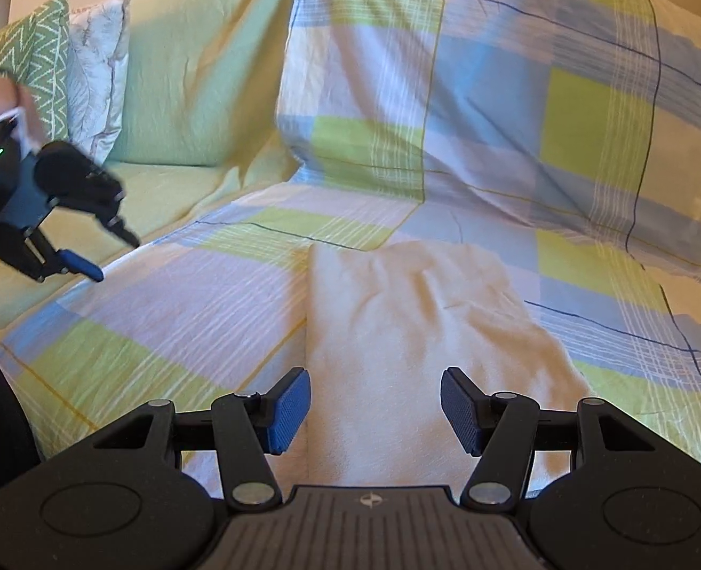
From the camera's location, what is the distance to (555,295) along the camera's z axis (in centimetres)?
34.6

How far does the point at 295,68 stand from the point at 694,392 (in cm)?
60.5

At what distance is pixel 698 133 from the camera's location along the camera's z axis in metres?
0.38

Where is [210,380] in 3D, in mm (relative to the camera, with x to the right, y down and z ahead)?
(-85, 57, 227)

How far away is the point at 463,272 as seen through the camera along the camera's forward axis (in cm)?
33.1

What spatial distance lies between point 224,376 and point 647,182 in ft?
1.86

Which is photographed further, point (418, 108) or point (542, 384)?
point (418, 108)

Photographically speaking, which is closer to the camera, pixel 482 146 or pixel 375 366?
pixel 375 366

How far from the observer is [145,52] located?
1.943ft

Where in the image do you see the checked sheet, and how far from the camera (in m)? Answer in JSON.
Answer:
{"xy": [563, 111], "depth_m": 0.437}

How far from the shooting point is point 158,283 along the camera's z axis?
0.31 m

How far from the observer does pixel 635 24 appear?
1.196 ft

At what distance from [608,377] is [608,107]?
1.259 feet

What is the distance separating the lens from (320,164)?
0.57m

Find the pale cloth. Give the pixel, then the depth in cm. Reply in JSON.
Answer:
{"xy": [408, 320], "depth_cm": 27.0}

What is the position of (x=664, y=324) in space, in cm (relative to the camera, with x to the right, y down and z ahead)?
(31.8, 3.9, 31.4)

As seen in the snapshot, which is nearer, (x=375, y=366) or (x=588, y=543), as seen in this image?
(x=588, y=543)

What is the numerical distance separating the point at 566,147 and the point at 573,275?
192 mm

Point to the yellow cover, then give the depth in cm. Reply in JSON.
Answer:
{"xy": [190, 74], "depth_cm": 59.5}

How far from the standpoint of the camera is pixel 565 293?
352mm
